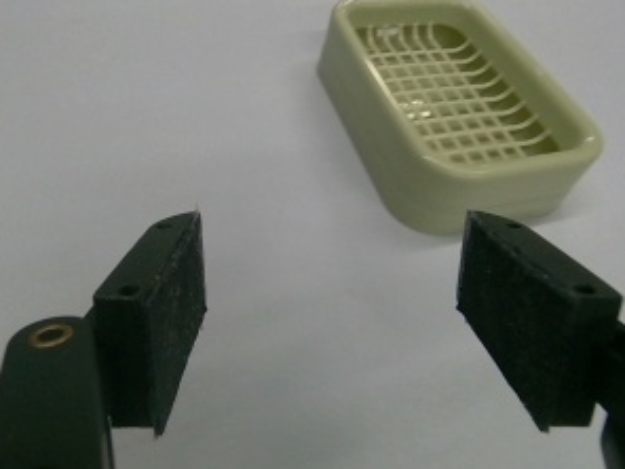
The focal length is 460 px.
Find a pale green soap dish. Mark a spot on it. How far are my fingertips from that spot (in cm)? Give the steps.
Where the fingertips would meet: at (324, 248), depth ≈ 11.4 cm
Pale green soap dish: at (476, 138), depth ≈ 19.8 cm
Forward = object depth − fingertip depth = 19.8 − 11.4 = 8.4 cm
Right of the fingertips ≈ 7.3 cm
Down from the fingertips ≈ -4.2 cm
Distance = √(forward² + right² + down²) = √(8.4² + 7.3² + (-4.2)²) = 11.9 cm
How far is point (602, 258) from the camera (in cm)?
18.7
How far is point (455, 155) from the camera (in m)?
0.188
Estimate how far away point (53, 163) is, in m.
0.182
